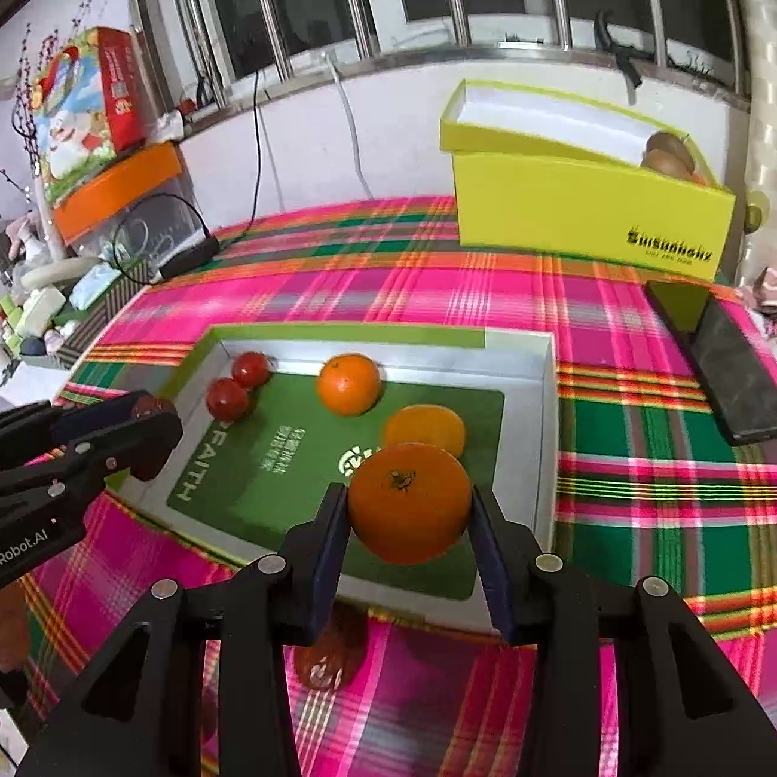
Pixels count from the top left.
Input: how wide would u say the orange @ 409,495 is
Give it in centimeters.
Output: 3.8
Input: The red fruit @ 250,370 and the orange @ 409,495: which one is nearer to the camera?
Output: orange
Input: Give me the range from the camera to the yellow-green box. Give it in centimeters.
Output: 27.1
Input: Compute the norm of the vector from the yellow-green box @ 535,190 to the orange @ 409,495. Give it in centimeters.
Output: 29.3
